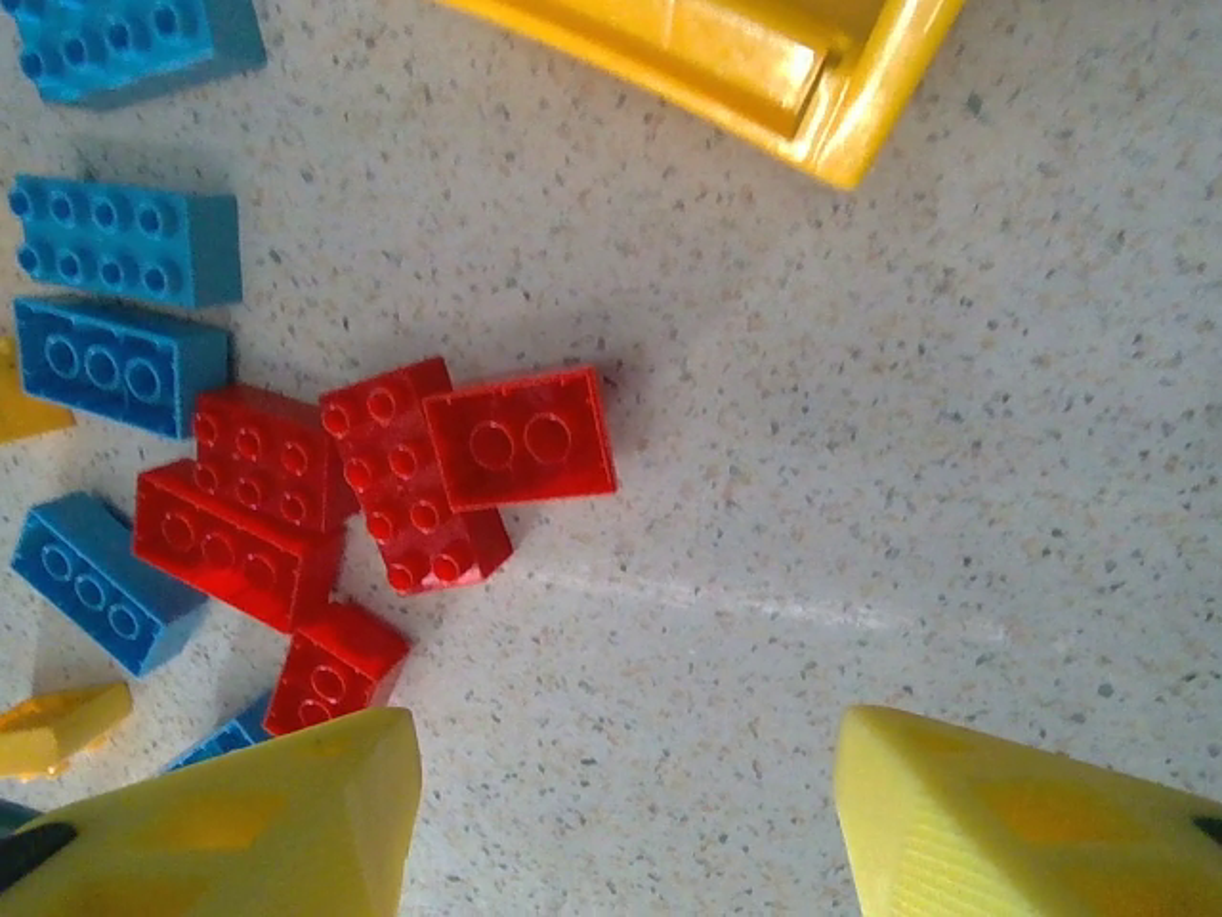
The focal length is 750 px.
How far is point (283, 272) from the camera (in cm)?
22.3
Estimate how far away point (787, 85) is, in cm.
13.4
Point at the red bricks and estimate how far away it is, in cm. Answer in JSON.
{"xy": [382, 497], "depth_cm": 21.1}
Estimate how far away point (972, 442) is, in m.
0.179
